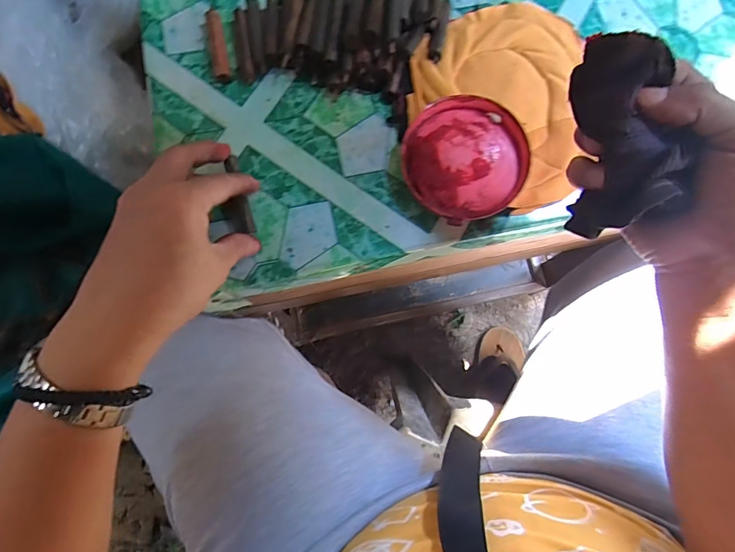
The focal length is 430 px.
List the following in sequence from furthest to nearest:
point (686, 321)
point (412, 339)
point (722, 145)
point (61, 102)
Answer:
1. point (412, 339)
2. point (61, 102)
3. point (686, 321)
4. point (722, 145)

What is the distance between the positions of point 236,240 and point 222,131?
0.358ft

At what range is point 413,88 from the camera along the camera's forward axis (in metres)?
0.353

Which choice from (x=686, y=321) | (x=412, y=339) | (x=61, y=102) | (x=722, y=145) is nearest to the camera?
(x=722, y=145)

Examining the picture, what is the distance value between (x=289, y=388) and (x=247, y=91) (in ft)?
0.860

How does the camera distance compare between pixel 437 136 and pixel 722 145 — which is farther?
pixel 437 136

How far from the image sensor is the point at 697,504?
27.4 centimetres

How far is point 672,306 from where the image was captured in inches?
9.89

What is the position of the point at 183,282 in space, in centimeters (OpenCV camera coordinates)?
(-10.3, 0.3, 24.0)

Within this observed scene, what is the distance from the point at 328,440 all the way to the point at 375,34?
0.338 m

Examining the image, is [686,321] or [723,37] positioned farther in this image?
[723,37]

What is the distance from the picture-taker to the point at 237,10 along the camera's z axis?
36.4cm

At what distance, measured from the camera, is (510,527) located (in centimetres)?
31.3

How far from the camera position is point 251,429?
365mm

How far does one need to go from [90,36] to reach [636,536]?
73.2 centimetres

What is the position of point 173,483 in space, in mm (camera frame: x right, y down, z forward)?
(-164, 175, 364)

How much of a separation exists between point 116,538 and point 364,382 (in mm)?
511

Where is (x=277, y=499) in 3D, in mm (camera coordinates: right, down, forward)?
(-73, 180, 349)

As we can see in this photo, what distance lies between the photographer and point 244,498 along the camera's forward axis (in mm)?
349

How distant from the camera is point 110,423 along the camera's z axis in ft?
0.746

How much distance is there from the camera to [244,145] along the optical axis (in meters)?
0.347

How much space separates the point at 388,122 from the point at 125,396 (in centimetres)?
26.9

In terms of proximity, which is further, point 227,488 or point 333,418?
point 333,418
